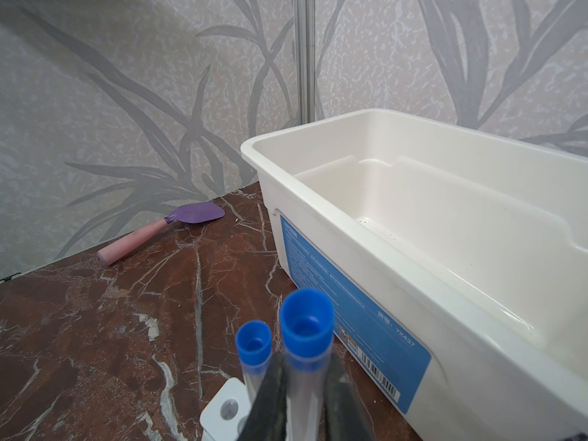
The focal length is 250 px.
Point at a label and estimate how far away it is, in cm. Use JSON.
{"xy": [390, 354], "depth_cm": 18.9}
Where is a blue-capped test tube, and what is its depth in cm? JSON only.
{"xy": [307, 307], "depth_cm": 7.3}
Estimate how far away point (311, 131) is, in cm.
32.2
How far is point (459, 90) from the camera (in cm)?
40.1
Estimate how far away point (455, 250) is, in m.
0.329
